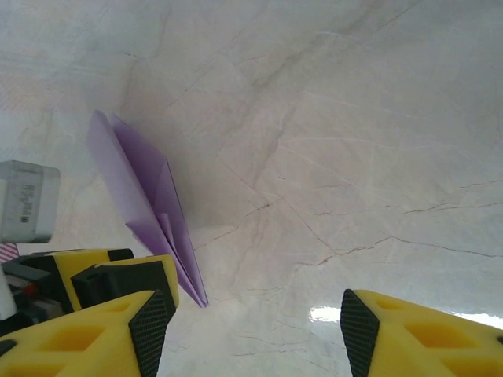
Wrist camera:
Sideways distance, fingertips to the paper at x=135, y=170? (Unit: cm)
Something like 11.7 centimeters to the left.

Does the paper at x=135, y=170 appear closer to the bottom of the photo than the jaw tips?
No.

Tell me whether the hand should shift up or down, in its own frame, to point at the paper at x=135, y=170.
The gripper should go down.

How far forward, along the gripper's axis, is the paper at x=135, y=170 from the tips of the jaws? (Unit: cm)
22.3 centimeters ahead.

